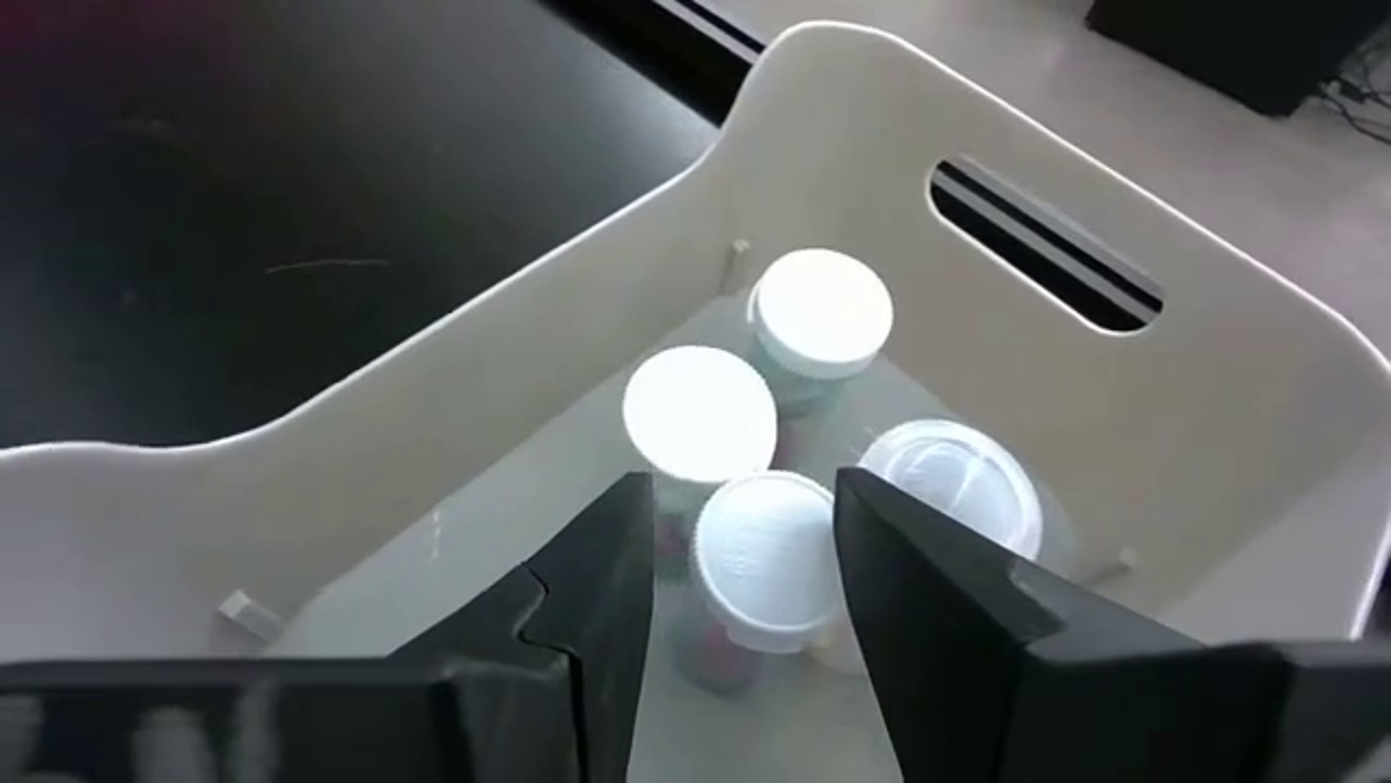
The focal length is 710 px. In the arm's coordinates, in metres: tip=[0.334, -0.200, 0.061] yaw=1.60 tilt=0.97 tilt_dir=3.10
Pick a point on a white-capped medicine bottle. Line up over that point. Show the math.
White-capped medicine bottle: pixel (766, 564)
Going straight down, the gripper lands at: (757, 516)
Gap right in the image ≈ 0.001 m
Gap up in the image ≈ -0.008 m
Image right, in the arm's axes = (cos(yaw), sin(yaw)) = (cos(1.60), sin(1.60)) = (-0.029, 1.000)
Image up, in the arm's axes = (-sin(yaw), cos(yaw)) = (-1.000, -0.029)
Move = gap right · image right + gap up · image up = 0.001 · (-0.029, 1.000) + (-0.008) · (-1.000, -0.029) = (0.008, 0.001) m
New position = tip + move = (0.334, -0.200) + (0.008, 0.001) = (0.342, -0.199) m
Distance to move = √(0.008² + 0.001²) = 0.008 m
Lined up to begin with (within 0.02 m)? 0.008 < 0.02, so yes
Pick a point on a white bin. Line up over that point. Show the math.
White bin: pixel (1218, 414)
Going straight down, the gripper lands at: (757, 516)
Gap right in the image ≈ 0.094 m
Gap up in the image ≈ 0.027 m
Image right, in the arm's axes = (cos(yaw), sin(yaw)) = (cos(1.60), sin(1.60)) = (-0.029, 1.000)
Image up, in the arm's axes = (-sin(yaw), cos(yaw)) = (-1.000, -0.029)
Move = gap right · image right + gap up · image up = 0.094 · (-0.029, 1.000) + 0.027 · (-1.000, -0.029) = (-0.030, 0.093) m
New position = tip + move = (0.334, -0.200) + (-0.030, 0.093) = (0.304, -0.107) m
Distance to move = √((-0.030)² + 0.093²) = 0.098 m
Lined up to begin with (within 0.02 m)? 0.098 ≥ 0.02, so no
